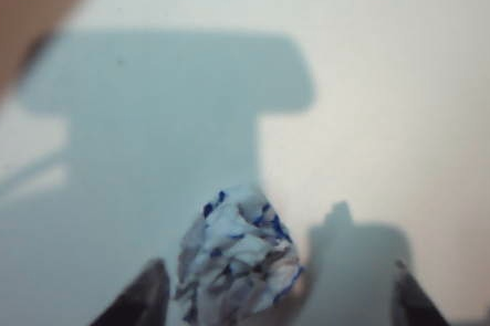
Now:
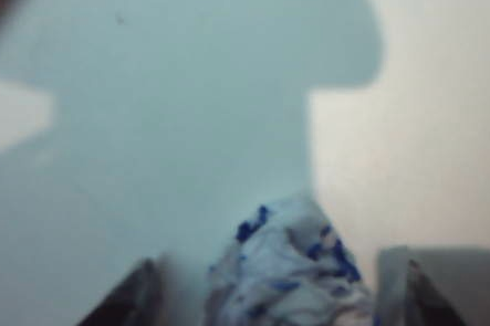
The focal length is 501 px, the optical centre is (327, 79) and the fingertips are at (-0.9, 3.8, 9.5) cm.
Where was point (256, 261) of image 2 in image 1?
[215, 227]
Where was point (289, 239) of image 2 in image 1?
[239, 212]
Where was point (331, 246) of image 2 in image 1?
[270, 220]
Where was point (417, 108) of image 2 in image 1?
[338, 127]
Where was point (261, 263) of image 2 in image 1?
[220, 228]
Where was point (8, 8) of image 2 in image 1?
[36, 59]
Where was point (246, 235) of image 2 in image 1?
[209, 212]
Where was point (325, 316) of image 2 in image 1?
[262, 255]
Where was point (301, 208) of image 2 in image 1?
[248, 190]
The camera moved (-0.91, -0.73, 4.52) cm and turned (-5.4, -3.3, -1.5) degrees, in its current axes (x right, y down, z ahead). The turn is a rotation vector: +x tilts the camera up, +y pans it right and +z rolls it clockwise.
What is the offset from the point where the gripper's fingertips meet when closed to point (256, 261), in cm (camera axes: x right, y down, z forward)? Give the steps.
Match in image 1: (215, 227)
Lens distortion: small
Corrected for the turn = (215, 227) rotated by (5.4, 3.3, 1.5) degrees = (244, 173)
Shift in y = 173 − 261 = -88 px
Pixels from centre = 173 − 79 = 94 px
Depth = (focal length × move down − pixels from centre × move ahead) / shift = (501 × (-0.73) − 94 × 4.52) / (-88) = (-365.73 − 424.88) / (-88) = -790.61 / (-88) = 9.0 cm
Right of the camera = (x − centre x) × depth / focal length = (256 − 327) × 9.0 / 501 = -1.3 cm
Down from the camera = (y − centre y) × depth / focal length = (261 − 79) × 9.0 / 501 = 3.3 cm
From the fingertips = (right, down, depth) − fingertips = (-1.3, 3.3, 9.0) − (-0.9, 3.8, 9.5) = (-0.4, -0.5, -0.5) cm
Between the fingers? yes
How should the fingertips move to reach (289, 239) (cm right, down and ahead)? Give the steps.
Match in image 1: (239, 212)
Lens distortion: small
Corrected for the turn = (239, 212) rotated by (5.4, 3.3, 1.5) degrees = (267, 160)
Shift in y = 160 − 239 = -79 px
Pixels from centre = 160 − 79 = 81 px
Depth = (focal length × move down − pixels from centre × move ahead) / shift = (501 × (-0.73) − 81 × 4.52) / (-79) = (-365.73 − 366.12) / (-79) = -731.85 / (-79) = 9.3 cm
Right of the camera = (x − centre x) × depth / focal length = (289 − 327) × 9.3 / 501 = -0.7 cm
Down from the camera = (y − centre y) × depth / focal length = (239 − 79) × 9.3 / 501 = 3.0 cm
From the fingertips = (right, down, depth) − fingertips = (-0.7, 3.0, 9.3) − (-0.9, 3.8, 9.5) = (0.2, -0.8, -0.2) cm
Between the fingers? yes
